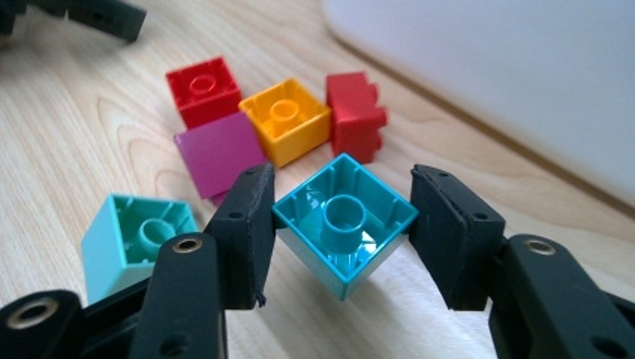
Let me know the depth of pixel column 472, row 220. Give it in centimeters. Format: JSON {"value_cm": 7.0}
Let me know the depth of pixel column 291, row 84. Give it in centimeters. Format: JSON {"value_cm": 16.2}
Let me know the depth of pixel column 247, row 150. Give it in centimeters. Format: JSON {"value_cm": 13.9}
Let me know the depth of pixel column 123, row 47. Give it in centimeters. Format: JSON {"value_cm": 22.4}
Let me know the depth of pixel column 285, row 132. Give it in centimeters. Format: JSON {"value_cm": 15.4}
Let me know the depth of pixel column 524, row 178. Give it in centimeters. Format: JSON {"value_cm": 15.3}
